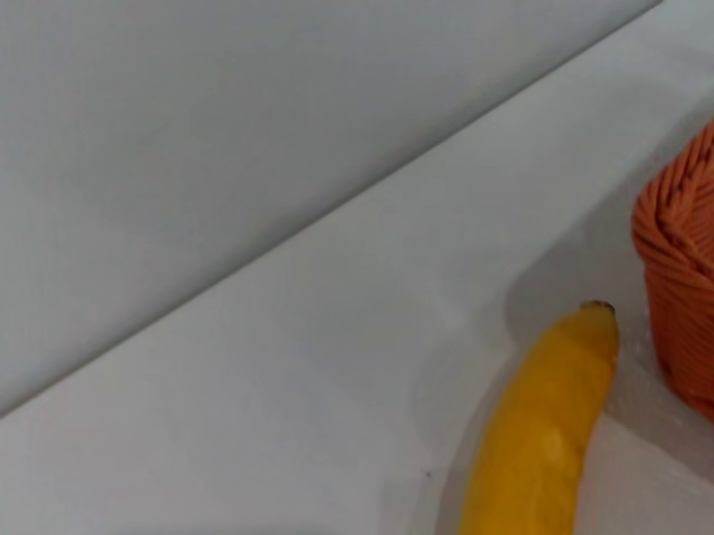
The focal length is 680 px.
Query: Locate the banana and estimate the distance from the camera (inches).
Result: <541, 436>, 10.1 inches
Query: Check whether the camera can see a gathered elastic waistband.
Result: No.
